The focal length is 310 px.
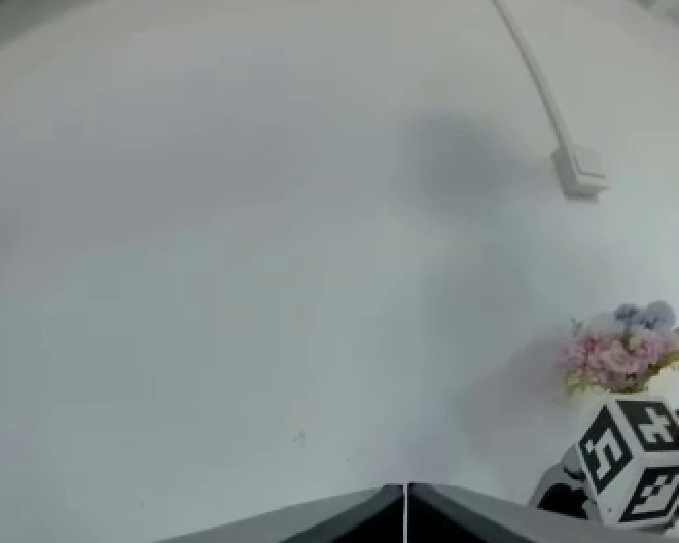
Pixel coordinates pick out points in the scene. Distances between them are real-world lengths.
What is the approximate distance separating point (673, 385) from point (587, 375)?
34.3 centimetres

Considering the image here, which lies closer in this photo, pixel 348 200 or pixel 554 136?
pixel 348 200

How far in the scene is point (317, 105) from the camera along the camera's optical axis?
0.51 m

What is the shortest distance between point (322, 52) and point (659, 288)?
788 millimetres

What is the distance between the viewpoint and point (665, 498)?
0.334 feet

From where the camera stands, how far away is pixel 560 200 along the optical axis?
46.0 centimetres

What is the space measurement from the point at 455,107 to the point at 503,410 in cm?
51.3

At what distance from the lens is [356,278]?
1.365 ft

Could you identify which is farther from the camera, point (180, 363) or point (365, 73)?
point (365, 73)

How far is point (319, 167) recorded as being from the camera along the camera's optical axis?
470 mm

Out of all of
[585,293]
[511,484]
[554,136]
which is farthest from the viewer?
[554,136]

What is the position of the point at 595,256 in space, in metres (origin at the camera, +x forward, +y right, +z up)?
(0.427, 0.434, 0.046)

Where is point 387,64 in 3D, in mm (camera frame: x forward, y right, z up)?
(543, 72, 387)

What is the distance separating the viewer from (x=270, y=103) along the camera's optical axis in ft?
1.68

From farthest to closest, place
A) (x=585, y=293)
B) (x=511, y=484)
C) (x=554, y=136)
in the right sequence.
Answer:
(x=554, y=136)
(x=585, y=293)
(x=511, y=484)

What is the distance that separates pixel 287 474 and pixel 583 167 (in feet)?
2.18

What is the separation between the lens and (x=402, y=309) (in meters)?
0.40

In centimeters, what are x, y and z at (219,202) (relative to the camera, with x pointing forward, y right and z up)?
(45.5, -17.3, 10.1)

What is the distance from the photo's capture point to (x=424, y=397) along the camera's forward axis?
14.36 inches

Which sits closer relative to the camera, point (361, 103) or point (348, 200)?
point (348, 200)

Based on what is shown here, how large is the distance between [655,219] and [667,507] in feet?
2.07

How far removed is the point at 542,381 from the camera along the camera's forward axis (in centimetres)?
36.4

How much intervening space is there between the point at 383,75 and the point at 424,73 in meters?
0.08
